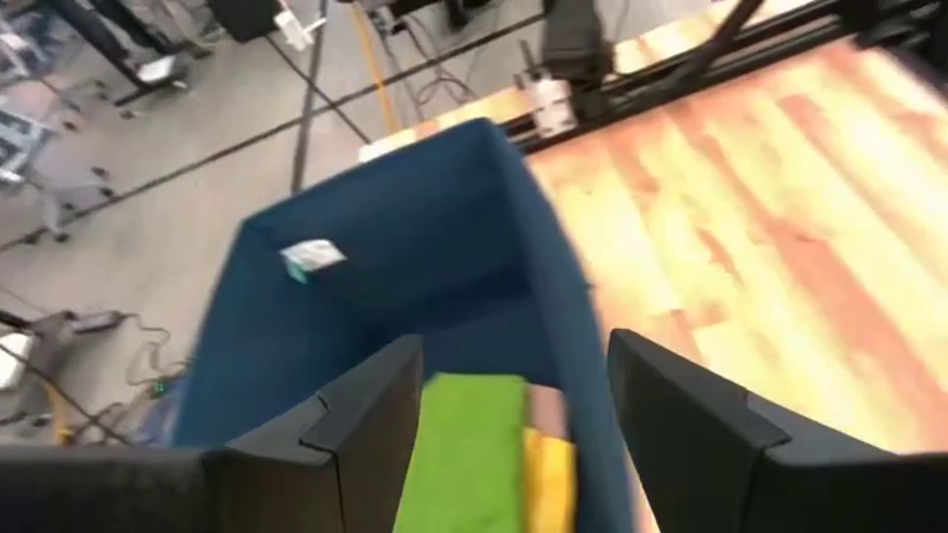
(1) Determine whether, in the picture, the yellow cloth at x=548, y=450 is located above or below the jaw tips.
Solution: In the picture, the yellow cloth at x=548, y=450 is below the jaw tips.
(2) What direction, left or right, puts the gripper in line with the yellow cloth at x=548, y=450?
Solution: That's right.
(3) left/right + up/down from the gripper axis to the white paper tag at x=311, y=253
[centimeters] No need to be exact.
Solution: It's 19 cm to the left and 10 cm down.
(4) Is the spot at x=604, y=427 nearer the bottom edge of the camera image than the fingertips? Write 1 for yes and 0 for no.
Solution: 1.
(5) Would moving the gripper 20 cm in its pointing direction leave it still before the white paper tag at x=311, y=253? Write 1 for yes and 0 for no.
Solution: 1
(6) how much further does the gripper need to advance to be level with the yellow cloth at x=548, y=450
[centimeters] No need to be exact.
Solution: I'd say 27 cm.
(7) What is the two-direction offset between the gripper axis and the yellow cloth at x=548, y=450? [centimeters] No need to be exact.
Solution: Aligning the claw with the yellow cloth at x=548, y=450 in the gripper frame takes 6 cm to the right and 26 cm down.
